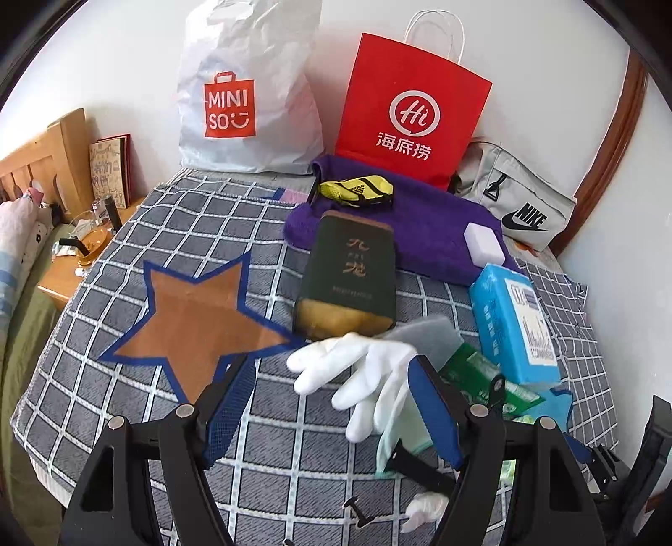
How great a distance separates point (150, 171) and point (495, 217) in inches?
33.23

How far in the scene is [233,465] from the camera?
151mm

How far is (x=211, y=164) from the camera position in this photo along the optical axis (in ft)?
1.203

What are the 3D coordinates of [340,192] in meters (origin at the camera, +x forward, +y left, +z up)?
(0.339, -0.012, 0.137)

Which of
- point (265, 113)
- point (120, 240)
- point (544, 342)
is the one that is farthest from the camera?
point (265, 113)

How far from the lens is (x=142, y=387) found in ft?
0.542

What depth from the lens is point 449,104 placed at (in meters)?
0.307

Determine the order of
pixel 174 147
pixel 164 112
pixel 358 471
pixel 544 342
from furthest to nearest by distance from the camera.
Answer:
pixel 174 147
pixel 164 112
pixel 544 342
pixel 358 471

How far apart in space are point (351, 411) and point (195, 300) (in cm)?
17.8

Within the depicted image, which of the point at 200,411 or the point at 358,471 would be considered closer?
the point at 200,411

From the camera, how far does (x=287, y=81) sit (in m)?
0.250

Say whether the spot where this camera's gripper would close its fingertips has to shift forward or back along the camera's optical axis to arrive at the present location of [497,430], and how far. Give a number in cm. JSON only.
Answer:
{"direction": "back", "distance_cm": 7.3}

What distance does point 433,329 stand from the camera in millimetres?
188

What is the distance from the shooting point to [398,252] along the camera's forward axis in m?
0.293

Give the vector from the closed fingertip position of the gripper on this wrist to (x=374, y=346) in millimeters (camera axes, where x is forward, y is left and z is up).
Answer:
(55, -31, -6)

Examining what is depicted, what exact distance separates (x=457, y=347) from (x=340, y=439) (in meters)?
0.125

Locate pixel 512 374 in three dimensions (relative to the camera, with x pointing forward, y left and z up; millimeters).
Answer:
(201, -178, -82)

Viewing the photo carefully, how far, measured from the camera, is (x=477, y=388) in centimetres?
20.7

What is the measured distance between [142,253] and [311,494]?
30.3 cm

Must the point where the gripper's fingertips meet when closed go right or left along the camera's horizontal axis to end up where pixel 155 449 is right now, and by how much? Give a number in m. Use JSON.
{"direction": "left", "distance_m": 0.055}

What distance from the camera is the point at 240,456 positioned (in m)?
0.157

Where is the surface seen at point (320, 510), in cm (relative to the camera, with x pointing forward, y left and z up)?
(14.2, 0.9, -16.4)

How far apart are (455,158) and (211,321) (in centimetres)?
45.8

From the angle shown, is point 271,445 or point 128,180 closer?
point 271,445

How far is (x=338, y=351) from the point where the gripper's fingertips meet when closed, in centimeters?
6.2

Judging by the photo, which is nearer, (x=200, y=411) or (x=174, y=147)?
(x=200, y=411)

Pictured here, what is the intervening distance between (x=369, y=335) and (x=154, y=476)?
0.219 metres
